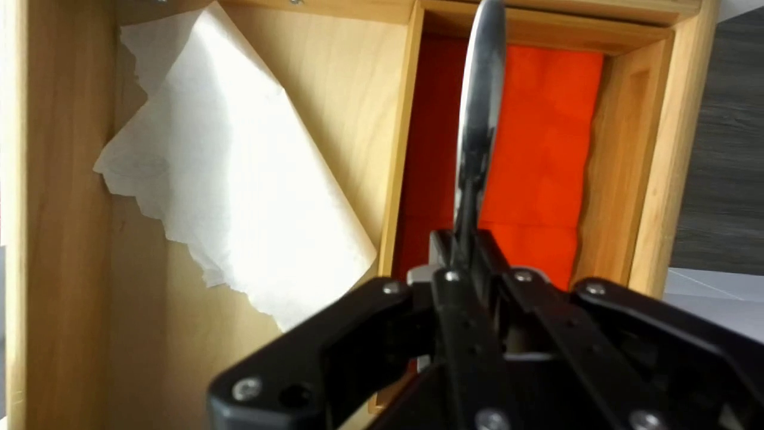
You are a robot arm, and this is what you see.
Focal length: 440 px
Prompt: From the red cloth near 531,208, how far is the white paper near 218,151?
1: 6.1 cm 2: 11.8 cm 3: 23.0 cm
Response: 3

